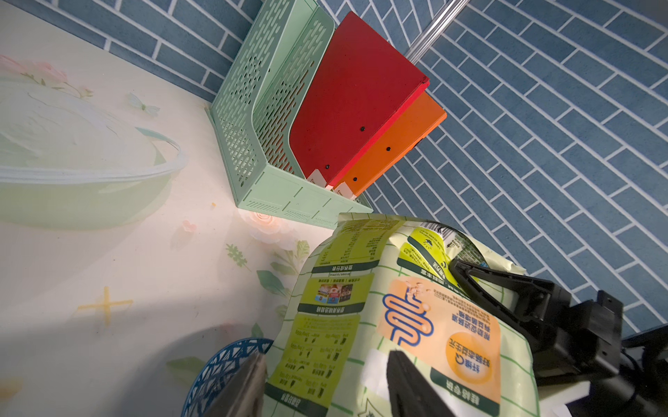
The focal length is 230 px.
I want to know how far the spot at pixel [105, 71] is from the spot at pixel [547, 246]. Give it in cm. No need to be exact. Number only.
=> 94
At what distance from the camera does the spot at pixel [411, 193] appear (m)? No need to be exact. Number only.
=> 0.76
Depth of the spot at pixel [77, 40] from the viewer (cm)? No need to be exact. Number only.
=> 35
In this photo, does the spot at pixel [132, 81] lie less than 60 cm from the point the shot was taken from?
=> Yes.
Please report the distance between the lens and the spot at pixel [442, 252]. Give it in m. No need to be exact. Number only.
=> 0.22
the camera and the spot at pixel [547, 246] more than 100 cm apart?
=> No.
